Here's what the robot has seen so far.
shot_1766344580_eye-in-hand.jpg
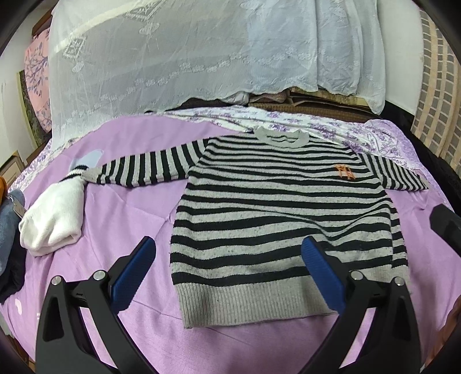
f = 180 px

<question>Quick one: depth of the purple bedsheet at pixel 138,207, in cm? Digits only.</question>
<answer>29.9</answer>
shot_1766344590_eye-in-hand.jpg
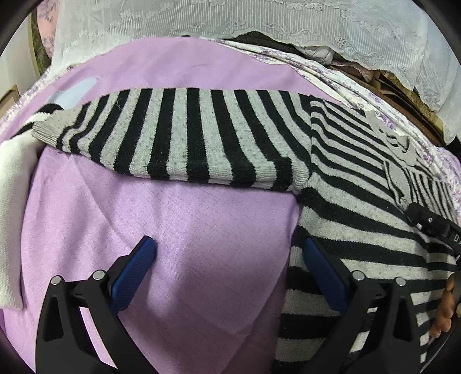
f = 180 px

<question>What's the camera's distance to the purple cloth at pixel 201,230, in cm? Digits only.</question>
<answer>10.9</answer>
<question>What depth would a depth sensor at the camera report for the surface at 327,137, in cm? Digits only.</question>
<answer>17.6</answer>
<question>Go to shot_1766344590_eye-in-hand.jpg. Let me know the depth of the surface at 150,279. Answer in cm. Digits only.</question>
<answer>8.9</answer>
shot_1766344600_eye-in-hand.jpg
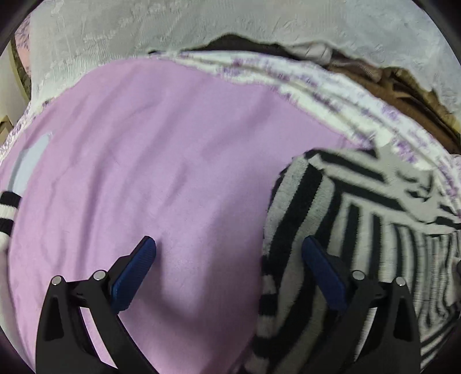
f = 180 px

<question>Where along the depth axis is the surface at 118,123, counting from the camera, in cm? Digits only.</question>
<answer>18.3</answer>
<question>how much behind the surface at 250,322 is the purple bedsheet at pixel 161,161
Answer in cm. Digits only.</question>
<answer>6.3</answer>
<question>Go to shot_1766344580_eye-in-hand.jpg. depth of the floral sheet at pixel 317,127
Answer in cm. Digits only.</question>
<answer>48.5</answer>
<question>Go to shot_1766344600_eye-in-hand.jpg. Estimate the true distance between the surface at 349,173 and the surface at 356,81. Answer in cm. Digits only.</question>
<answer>34.8</answer>
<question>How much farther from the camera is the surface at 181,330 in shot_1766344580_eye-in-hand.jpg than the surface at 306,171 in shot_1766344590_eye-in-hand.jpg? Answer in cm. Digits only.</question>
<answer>2.4</answer>
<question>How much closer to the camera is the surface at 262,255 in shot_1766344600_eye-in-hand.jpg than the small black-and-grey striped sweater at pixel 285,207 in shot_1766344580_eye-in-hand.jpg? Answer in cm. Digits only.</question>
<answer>16.3</answer>
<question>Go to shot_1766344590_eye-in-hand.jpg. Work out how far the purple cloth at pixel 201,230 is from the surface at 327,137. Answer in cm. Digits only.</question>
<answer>17.1</answer>
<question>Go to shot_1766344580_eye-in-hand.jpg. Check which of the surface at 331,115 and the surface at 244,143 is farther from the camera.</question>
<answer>surface at 331,115</answer>
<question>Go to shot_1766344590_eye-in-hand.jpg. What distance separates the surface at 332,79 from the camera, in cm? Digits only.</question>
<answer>28.0</answer>
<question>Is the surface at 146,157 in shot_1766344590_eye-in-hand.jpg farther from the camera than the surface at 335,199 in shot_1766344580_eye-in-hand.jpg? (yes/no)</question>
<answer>no</answer>
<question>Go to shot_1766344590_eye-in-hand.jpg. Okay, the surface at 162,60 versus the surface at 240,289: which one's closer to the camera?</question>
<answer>surface at 240,289</answer>
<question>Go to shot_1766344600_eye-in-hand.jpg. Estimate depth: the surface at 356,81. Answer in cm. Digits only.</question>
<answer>28.6</answer>
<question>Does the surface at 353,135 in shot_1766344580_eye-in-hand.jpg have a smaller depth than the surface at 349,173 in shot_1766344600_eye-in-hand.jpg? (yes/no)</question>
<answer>no</answer>
